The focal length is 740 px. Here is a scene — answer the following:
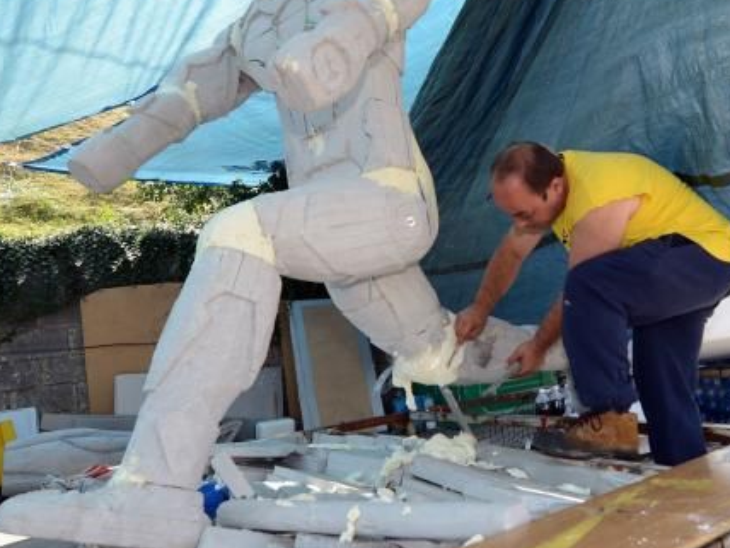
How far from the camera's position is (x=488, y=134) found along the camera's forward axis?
3.66 metres

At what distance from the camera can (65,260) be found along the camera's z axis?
25.3 ft

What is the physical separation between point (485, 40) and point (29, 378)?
565 centimetres

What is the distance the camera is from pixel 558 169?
241cm

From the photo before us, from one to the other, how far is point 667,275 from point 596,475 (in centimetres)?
67

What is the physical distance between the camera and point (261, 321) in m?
2.30

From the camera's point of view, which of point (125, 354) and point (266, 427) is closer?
point (266, 427)

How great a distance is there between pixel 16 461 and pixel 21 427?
3.70ft

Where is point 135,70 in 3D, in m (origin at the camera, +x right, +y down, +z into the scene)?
(-1.17, -1.09, 4.32)

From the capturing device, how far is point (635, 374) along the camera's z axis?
2.64 metres

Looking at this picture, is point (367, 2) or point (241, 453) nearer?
point (367, 2)

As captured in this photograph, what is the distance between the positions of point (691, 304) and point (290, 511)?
1392mm

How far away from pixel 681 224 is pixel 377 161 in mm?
1027

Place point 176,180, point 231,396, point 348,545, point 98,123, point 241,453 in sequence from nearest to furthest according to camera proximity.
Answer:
point 348,545 < point 231,396 < point 241,453 < point 176,180 < point 98,123

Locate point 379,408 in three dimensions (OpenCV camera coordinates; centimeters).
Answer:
(17, 110, 612)

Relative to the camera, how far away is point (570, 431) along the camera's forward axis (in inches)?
102

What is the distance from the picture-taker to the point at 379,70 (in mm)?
2577

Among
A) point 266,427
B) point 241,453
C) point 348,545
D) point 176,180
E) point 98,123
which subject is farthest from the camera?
point 98,123

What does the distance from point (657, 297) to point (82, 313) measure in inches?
256

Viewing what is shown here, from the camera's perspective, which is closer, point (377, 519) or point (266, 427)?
point (377, 519)

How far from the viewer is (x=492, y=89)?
11.7ft

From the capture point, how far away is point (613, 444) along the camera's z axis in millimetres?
2450

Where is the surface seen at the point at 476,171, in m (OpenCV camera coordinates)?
(0.60, -0.53, 3.81)
